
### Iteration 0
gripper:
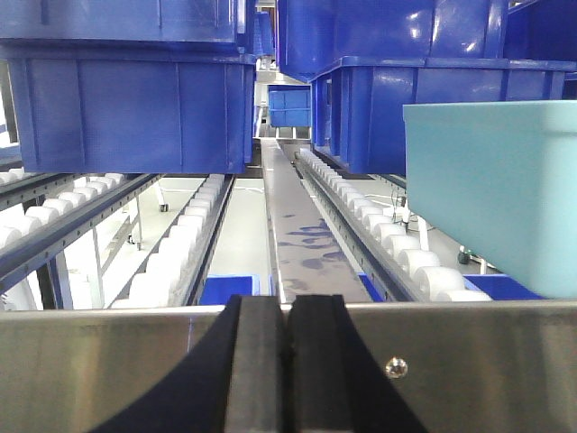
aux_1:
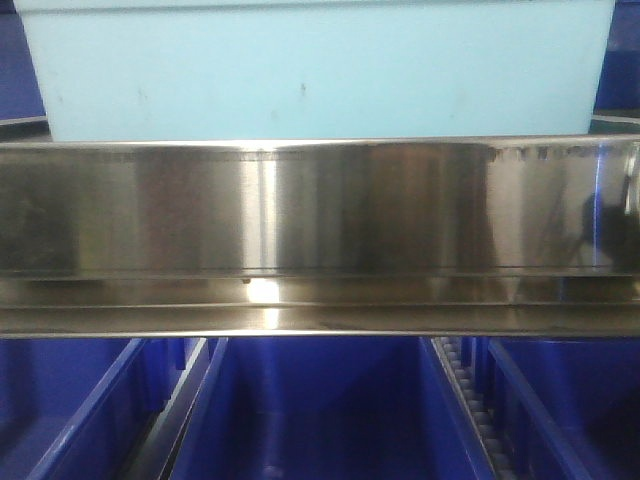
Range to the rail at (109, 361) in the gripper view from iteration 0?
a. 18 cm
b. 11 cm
a
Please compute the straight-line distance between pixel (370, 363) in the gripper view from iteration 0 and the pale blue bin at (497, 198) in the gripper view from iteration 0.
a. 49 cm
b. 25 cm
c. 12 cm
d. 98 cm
b

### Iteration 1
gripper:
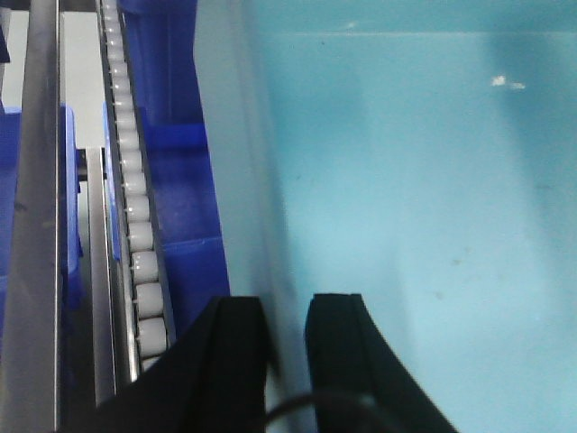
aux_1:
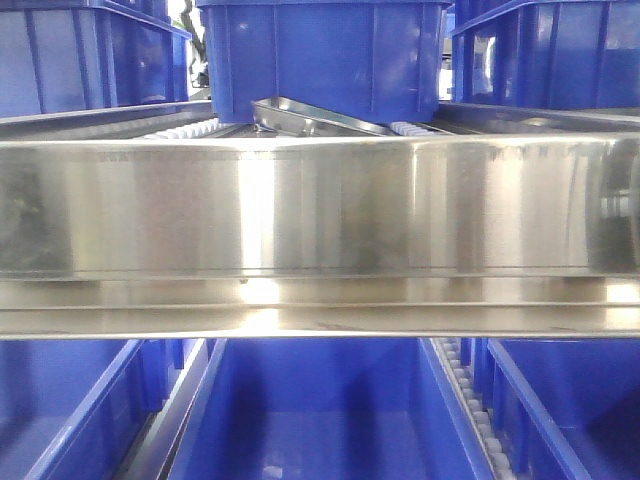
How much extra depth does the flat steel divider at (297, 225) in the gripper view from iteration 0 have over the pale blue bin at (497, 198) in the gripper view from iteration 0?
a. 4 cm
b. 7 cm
b
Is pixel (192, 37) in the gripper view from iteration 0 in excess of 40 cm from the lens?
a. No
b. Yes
b
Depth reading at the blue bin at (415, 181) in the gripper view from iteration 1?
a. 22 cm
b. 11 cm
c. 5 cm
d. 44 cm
a
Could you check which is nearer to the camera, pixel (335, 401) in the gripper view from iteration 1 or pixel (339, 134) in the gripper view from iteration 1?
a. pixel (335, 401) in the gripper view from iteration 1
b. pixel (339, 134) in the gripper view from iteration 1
a
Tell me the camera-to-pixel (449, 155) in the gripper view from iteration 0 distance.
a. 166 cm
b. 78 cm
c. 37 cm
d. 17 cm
c
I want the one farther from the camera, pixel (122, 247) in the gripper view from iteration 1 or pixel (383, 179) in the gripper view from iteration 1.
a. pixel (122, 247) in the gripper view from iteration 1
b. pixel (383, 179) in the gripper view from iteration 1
a
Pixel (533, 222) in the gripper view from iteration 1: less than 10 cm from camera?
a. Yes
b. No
b
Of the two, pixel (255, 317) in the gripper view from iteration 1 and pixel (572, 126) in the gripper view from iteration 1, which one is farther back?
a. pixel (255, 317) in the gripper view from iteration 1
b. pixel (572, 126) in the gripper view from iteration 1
b
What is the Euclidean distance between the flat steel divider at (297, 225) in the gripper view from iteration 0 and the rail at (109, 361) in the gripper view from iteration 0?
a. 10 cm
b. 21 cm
b
